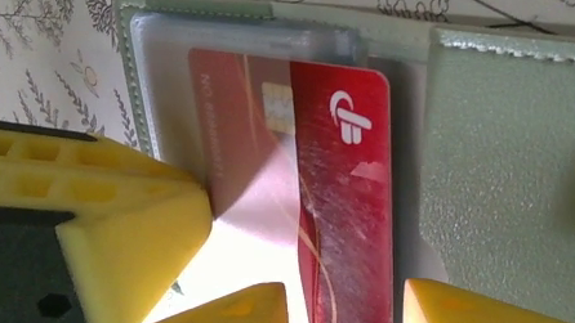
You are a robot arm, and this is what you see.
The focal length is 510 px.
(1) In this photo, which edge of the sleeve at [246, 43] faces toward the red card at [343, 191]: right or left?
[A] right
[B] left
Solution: A
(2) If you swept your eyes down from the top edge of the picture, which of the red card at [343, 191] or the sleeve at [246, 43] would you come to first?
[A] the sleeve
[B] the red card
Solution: A
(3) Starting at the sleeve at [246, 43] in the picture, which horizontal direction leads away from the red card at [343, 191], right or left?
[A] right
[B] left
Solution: B
